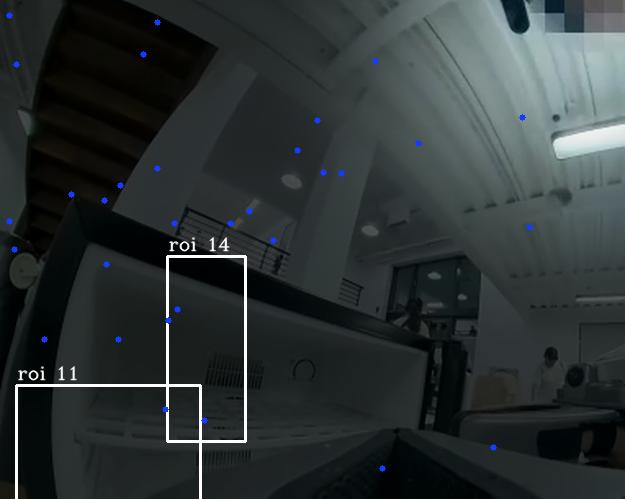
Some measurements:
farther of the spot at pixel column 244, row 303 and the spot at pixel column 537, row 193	the spot at pixel column 537, row 193
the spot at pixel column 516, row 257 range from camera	273 cm
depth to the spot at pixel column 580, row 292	239 cm
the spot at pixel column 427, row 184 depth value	202 cm
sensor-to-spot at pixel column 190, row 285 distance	17 cm
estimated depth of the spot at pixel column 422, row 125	178 cm
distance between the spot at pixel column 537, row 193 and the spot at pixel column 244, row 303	271 cm
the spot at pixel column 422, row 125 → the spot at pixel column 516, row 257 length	244 cm
